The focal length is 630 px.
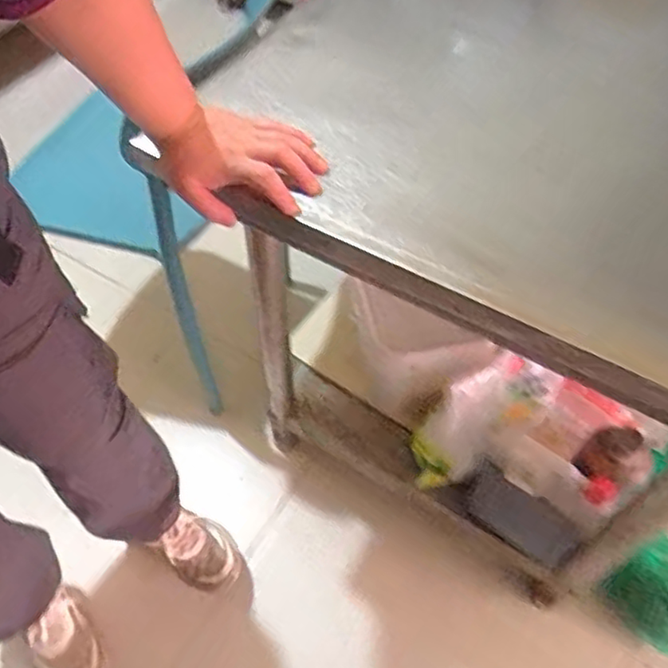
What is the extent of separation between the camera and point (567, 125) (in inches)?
42.45

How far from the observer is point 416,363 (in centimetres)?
94.9

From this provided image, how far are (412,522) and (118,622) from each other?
52.2cm

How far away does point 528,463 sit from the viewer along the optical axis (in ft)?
2.831

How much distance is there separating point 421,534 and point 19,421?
2.435 feet

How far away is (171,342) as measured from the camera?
1368mm

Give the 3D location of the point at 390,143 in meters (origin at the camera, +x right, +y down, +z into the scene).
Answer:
(0.053, -0.183, 0.598)

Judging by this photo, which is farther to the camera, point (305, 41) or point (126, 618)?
point (126, 618)

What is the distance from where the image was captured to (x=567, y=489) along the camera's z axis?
0.833m

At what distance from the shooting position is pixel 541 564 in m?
0.952

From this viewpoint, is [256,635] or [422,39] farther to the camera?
[422,39]

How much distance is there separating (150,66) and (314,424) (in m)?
0.705

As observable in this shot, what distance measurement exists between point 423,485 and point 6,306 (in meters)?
0.692

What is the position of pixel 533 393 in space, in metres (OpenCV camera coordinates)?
(0.289, 0.084, 0.939)

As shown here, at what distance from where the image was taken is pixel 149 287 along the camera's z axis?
53.98 inches

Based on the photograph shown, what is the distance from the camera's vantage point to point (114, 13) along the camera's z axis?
421 millimetres

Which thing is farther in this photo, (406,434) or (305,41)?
(406,434)

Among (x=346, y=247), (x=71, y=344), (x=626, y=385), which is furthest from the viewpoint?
(x=71, y=344)

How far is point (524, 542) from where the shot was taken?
94.5 centimetres

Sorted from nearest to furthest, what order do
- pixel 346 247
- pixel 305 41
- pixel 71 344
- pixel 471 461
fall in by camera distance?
pixel 346 247 → pixel 71 344 → pixel 305 41 → pixel 471 461

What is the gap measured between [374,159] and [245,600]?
80.4 centimetres

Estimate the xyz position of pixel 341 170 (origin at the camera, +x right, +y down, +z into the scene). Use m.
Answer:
(0.006, -0.152, 0.578)

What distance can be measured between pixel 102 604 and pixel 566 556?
2.388ft
